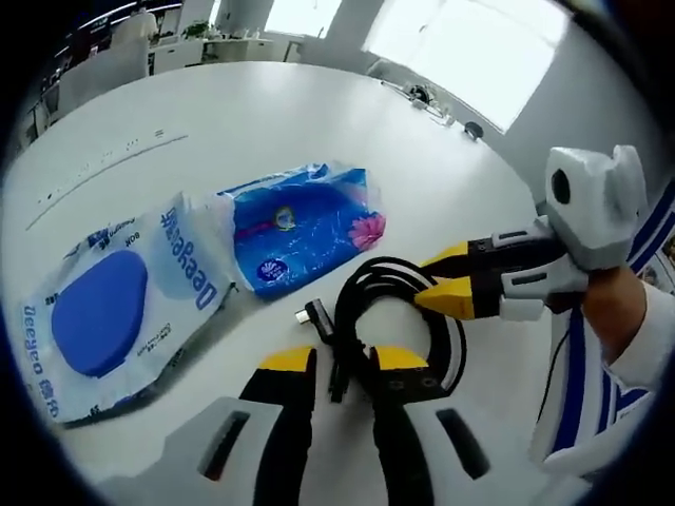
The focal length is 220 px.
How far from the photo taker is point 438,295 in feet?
0.474

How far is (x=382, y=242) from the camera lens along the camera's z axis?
203 millimetres

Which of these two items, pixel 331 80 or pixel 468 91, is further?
pixel 468 91

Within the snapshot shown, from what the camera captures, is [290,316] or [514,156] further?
[514,156]

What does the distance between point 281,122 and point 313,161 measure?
0.362 feet

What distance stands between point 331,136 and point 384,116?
0.272 m

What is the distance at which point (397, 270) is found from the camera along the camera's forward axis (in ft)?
0.559

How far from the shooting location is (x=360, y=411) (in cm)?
11.2

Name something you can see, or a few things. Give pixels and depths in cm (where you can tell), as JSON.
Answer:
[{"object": "thin pale strip", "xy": [109, 167]}, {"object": "white table", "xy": [264, 116], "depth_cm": 28.0}, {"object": "coiled black cable", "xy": [390, 276]}, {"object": "blue tissue pack", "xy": [301, 221], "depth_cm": 17.2}]

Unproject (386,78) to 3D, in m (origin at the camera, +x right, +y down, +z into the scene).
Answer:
(0.443, -1.780, 1.757)

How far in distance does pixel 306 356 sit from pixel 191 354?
2.87 inches

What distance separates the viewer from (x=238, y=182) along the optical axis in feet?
0.608

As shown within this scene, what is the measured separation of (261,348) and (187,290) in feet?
0.182

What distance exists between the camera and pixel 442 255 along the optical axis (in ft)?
0.565

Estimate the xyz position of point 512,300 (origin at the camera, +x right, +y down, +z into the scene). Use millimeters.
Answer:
(104, 31, 106)

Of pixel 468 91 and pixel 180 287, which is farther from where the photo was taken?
pixel 468 91

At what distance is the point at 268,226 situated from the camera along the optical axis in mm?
151

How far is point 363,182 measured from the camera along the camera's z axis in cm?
19.7
